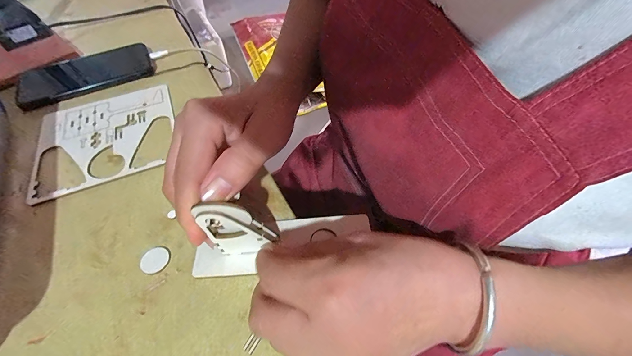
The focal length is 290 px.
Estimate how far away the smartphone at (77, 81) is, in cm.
39.4
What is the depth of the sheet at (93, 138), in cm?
32.7
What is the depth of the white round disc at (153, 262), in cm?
23.8
